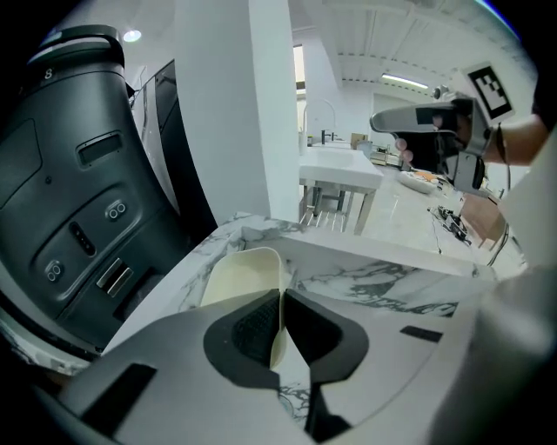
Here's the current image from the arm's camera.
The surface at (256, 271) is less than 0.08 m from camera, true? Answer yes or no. No
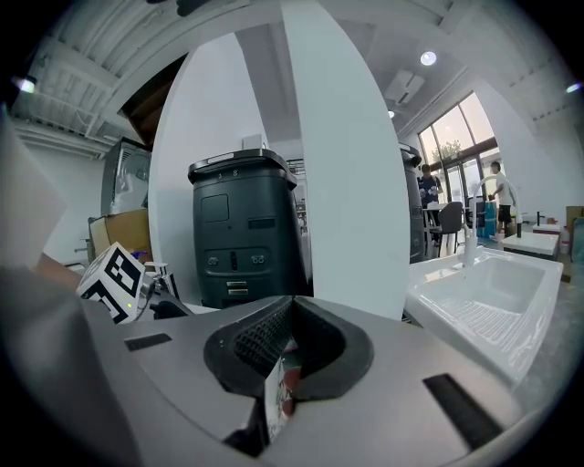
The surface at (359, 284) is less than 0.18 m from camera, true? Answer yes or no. No
